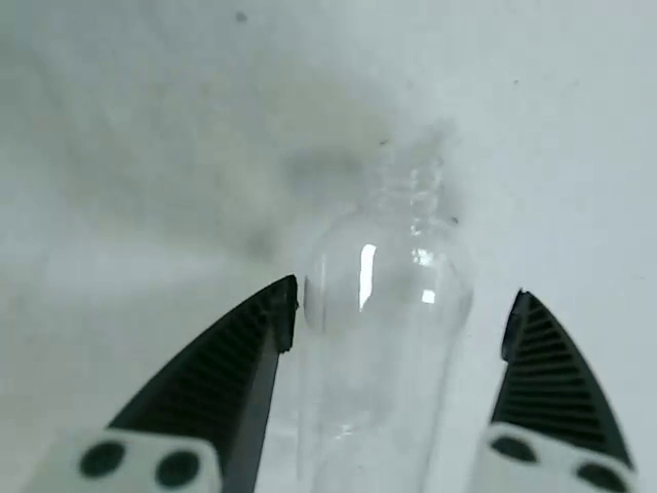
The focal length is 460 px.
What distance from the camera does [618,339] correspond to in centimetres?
17.0

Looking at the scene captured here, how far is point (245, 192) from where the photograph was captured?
0.405ft

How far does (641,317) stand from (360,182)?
12.0 cm

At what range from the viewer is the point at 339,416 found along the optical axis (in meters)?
0.156

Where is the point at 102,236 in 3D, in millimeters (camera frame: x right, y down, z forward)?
(-61, -3, 120)

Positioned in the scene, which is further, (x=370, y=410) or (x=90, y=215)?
(x=370, y=410)

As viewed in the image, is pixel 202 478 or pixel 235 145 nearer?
pixel 202 478

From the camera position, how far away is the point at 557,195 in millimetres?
143

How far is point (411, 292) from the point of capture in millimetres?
141

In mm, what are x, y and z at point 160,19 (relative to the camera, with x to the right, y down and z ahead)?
(-40, -52, 105)

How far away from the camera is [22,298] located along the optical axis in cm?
12.2

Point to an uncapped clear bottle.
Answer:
(385, 309)

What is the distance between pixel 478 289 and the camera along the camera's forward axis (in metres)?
0.149

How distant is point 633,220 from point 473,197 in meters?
0.059

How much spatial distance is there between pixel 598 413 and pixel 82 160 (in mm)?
124

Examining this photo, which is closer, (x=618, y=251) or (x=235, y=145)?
(x=235, y=145)

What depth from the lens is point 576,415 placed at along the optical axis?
85mm

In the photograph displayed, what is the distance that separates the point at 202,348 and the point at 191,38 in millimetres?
71
